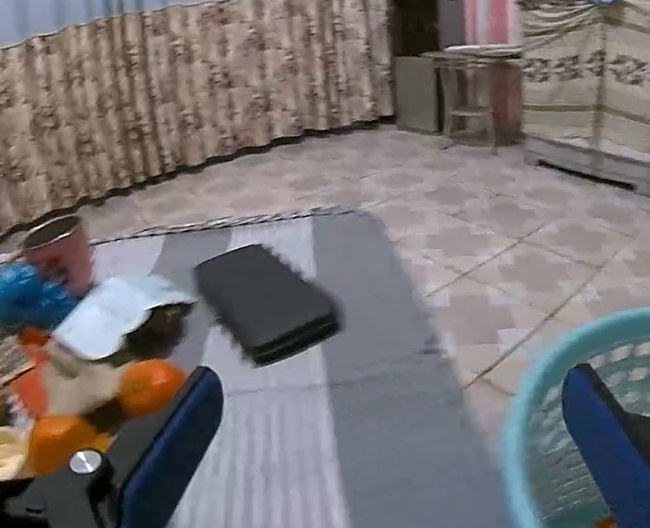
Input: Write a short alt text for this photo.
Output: Gripper over a cluttered mat on a tiled floor
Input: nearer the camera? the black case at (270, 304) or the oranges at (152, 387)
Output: the oranges
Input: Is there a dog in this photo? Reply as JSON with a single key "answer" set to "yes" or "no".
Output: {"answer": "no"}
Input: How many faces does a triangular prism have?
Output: A triangular prism has five faces: two triangles and three quadrilaterals.
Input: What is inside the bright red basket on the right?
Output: The basket on the right is actually light blue or turquoise, not red, and only a bit of something orange shows at its bottom edge.
